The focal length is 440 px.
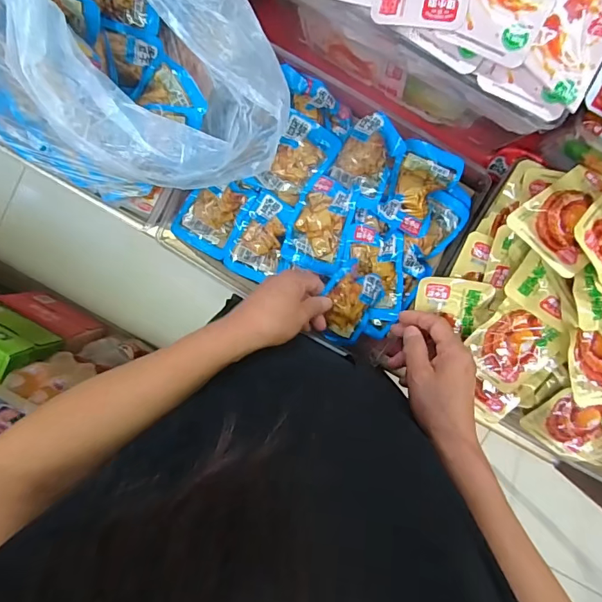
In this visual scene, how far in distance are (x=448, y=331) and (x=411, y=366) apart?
0.156ft

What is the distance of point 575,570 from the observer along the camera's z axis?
1582mm

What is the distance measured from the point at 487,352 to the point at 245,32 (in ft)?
1.202

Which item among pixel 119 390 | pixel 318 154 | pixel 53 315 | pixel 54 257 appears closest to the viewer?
pixel 119 390

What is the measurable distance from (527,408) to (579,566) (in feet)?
5.116

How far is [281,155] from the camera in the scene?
1.562 feet

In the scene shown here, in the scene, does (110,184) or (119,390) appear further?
(110,184)

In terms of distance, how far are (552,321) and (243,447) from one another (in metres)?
0.329

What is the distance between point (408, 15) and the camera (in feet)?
1.155

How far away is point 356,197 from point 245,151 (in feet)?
0.433

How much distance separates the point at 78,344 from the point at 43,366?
0.165m

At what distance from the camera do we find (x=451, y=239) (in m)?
0.489

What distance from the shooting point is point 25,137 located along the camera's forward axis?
40.8cm

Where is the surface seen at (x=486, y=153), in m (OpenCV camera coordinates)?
(0.210, -0.169, 0.506)

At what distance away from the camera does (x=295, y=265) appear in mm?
516

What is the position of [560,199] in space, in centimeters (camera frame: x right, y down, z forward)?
(23.6, -9.3, 40.6)

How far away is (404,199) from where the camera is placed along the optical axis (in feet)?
1.527

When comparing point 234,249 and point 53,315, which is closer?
point 234,249

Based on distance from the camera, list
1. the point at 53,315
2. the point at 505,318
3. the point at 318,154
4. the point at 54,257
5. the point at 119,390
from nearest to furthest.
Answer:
1. the point at 119,390
2. the point at 505,318
3. the point at 318,154
4. the point at 53,315
5. the point at 54,257

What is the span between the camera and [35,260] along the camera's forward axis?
138.7cm

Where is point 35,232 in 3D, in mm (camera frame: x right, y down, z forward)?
(-856, -221, 1386)

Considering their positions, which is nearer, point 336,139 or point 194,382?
point 194,382

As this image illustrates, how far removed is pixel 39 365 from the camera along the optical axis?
101.2cm
